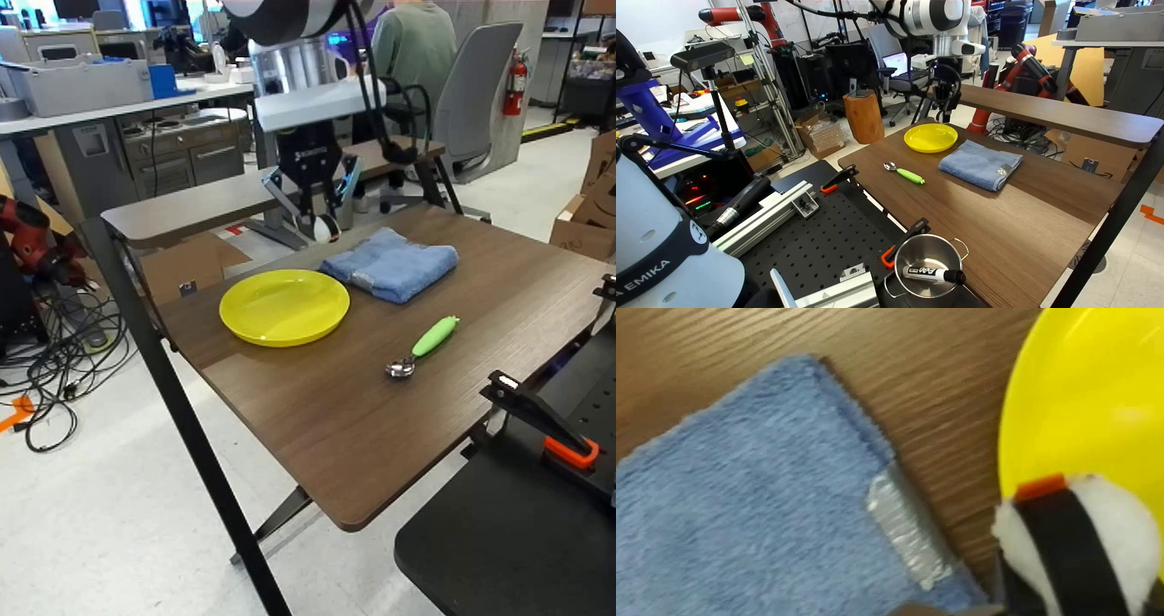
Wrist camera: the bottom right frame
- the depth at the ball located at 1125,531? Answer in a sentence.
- Measured from the camera, the ball located at 1125,531 is 5.7 in away.
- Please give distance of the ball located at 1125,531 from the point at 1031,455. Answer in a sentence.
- A straight line from the ball located at 1125,531 to the point at 1031,455 would be 4.5 in long.
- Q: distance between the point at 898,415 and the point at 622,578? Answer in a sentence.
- Measured point to point, the point at 898,415 and the point at 622,578 are 5.1 in apart.
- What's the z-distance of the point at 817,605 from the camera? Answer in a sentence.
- The distance between the lens and the point at 817,605 is 10.7 in.
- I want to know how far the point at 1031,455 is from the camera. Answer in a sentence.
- The scene depth at the point at 1031,455 is 10.2 in.
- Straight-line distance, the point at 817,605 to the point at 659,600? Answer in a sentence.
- The straight-line distance between the point at 817,605 and the point at 659,600 is 2.6 in.
